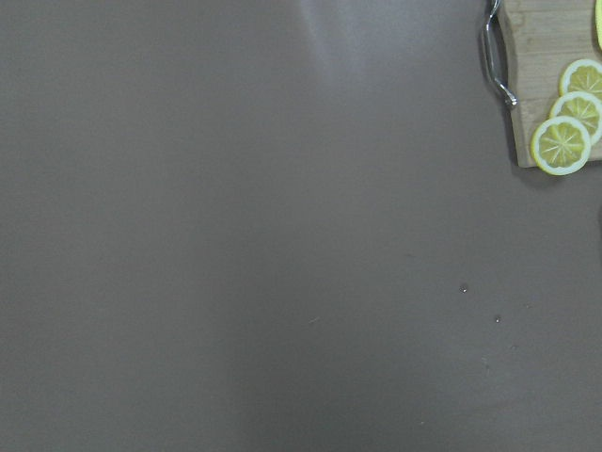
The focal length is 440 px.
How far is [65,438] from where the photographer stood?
15.16 inches

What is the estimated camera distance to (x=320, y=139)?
42.3 cm

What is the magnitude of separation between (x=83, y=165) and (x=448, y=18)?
38.2 cm

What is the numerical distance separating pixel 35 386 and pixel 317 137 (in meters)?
0.340

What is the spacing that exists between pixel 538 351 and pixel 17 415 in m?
0.493

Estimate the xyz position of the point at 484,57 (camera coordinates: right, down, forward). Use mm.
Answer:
(187, -174, 445)

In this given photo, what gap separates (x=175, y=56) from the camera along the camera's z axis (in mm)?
409

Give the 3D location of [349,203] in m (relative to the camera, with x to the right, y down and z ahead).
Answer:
(0.046, -0.024, 0.423)

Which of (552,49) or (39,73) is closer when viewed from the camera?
(39,73)

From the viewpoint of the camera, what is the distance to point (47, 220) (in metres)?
0.391

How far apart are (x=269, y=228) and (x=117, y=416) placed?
217 millimetres

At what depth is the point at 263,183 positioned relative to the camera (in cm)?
41.5

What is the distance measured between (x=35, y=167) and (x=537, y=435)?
1.787ft

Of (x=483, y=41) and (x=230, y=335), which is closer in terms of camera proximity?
(x=230, y=335)

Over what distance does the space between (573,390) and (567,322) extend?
0.069 meters

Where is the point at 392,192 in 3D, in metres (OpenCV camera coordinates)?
(0.089, -0.035, 0.429)

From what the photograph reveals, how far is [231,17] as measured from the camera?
0.417 meters

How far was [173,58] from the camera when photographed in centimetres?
40.9

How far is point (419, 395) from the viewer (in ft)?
1.390

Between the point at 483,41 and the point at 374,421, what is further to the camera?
the point at 483,41

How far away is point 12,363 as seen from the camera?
0.383m
